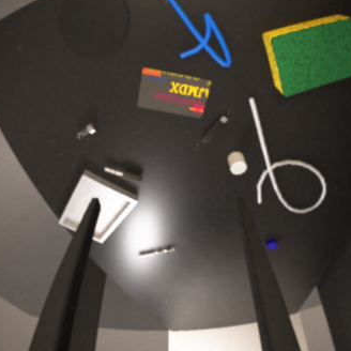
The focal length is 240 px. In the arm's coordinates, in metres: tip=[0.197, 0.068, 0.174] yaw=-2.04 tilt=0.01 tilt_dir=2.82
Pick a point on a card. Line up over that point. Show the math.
Card: pixel (172, 92)
Going straight down, the gripper lands at: (173, 96)
Offset right in the picture ≈ 0.000 m
Offset up in the picture ≈ 0.005 m
Picture right, in the arm's axes = (cos(yaw), sin(yaw)) = (cos(-2.04), sin(-2.04)) = (-0.452, -0.892)
Picture up, in the arm's axes = (-sin(yaw), cos(yaw)) = (0.892, -0.452)
Move = offset right · picture right + offset up · picture up = 0.000 · (-0.452, -0.892) + 0.005 · (0.892, -0.452) = (0.004, -0.002) m
Goal = tip + move = (0.197, 0.068) + (0.004, -0.002) = (0.201, 0.066) m
Distance to move = √(0.004² + (-0.002)²) = 0.004 m
Lined up already (within 0.02 m)? 0.004 < 0.02, so yes
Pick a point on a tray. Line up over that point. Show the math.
Tray: pixel (109, 200)
Going straight down, the gripper lands at: (173, 96)
Offset right in the picture ≈ -0.117 m
Offset up in the picture ≈ -0.191 m
Picture right, in the arm's axes = (cos(yaw), sin(yaw)) = (cos(-2.04), sin(-2.04)) = (-0.452, -0.892)
Picture up, in the arm's axes = (-sin(yaw), cos(yaw)) = (0.892, -0.452)
Move = offset right · picture right + offset up · picture up = -0.117 · (-0.452, -0.892) + (-0.191) · (0.892, -0.452) = (-0.117, 0.191) m
Goal = tip + move = (0.197, 0.068) + (-0.117, 0.191) = (0.080, 0.259) m
Distance to move = √((-0.117)² + 0.191²) = 0.224 m
Lined up already (within 0.02 m)? 0.224 ≥ 0.02, so no
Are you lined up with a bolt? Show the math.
Bolt: pixel (90, 129)
Going straight down, the gripper lands at: (173, 96)
Offset right in the picture ≈ -0.113 m
Offset up in the picture ≈ -0.038 m
Picture right, in the arm's axes = (cos(yaw), sin(yaw)) = (cos(-2.04), sin(-2.04)) = (-0.452, -0.892)
Picture up, in the arm's axes = (-sin(yaw), cos(yaw)) = (0.892, -0.452)
Move = offset right · picture right + offset up · picture up = -0.113 · (-0.452, -0.892) + (-0.038) · (0.892, -0.452) = (0.017, 0.118) m
Goal = tip + move = (0.197, 0.068) + (0.017, 0.118) = (0.214, 0.186) m
Distance to move = √(0.017² + 0.118²) = 0.119 m
Lined up (within 0.02 m)? 0.119 ≥ 0.02, so no
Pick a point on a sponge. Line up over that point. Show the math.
Sponge: pixel (312, 53)
Going straight down, the gripper lands at: (173, 96)
Offset right in the picture ≈ 0.158 m
Offset up in the picture ≈ 0.075 m
Picture right, in the arm's axes = (cos(yaw), sin(yaw)) = (cos(-2.04), sin(-2.04)) = (-0.452, -0.892)
Picture up, in the arm's axes = (-sin(yaw), cos(yaw)) = (0.892, -0.452)
Move = offset right · picture right + offset up · picture up = 0.158 · (-0.452, -0.892) + 0.075 · (0.892, -0.452) = (-0.005, -0.175) m
Goal = tip + move = (0.197, 0.068) + (-0.005, -0.175) = (0.192, -0.107) m
Distance to move = √((-0.005)² + (-0.175)²) = 0.175 m
Lined up already (within 0.02 m)? 0.175 ≥ 0.02, so no
